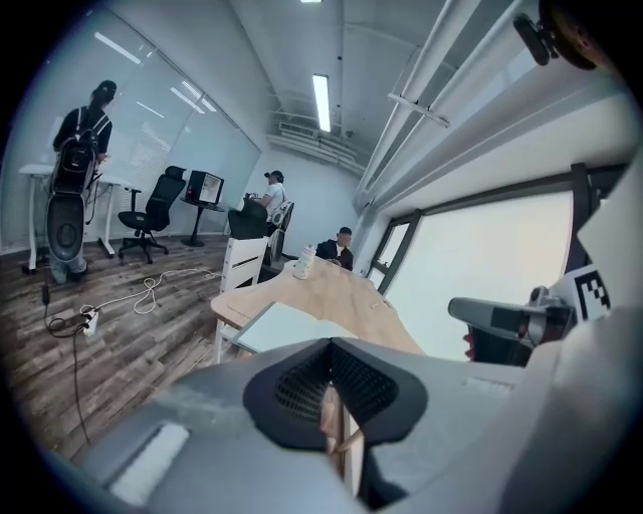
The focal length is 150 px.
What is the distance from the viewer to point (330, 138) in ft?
9.362

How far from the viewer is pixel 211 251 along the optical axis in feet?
7.454

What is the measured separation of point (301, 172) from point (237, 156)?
154.2cm

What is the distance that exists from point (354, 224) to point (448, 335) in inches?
122.82

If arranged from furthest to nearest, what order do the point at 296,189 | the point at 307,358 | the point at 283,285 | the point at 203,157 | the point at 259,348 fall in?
the point at 296,189 → the point at 203,157 → the point at 283,285 → the point at 259,348 → the point at 307,358

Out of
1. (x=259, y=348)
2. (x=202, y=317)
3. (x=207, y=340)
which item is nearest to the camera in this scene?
(x=259, y=348)

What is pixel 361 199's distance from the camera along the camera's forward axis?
10.005 feet

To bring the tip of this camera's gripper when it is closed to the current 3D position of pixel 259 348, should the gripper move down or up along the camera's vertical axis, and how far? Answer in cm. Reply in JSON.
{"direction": "down", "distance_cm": 12.7}

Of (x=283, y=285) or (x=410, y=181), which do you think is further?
(x=410, y=181)

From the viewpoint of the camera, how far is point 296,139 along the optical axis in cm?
292.0

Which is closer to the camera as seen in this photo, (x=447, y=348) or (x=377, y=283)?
(x=447, y=348)

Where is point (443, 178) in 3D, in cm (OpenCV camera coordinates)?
(87.7, -60.5, 86.1)

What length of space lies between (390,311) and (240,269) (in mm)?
861

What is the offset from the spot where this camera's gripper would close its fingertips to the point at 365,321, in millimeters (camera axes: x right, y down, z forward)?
(165, 207, 490)

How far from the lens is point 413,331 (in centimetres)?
110.1

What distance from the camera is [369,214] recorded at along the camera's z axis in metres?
3.034

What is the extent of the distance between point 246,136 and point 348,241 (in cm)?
316.4

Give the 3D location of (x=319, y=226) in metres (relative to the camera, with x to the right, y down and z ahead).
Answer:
(-0.102, -0.819, 3.600)

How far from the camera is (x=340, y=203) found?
3.506 metres

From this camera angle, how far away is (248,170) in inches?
126.07

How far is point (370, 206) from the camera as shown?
3022mm

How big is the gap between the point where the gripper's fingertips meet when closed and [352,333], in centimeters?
42.2

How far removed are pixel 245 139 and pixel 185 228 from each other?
2242 millimetres

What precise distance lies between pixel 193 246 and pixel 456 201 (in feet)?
11.656

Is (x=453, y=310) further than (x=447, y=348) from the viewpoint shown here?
No

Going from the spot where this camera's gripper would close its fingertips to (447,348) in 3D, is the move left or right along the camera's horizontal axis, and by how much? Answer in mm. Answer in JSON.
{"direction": "right", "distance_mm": 767}

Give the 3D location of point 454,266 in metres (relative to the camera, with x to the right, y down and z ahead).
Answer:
(0.985, 0.048, 0.936)
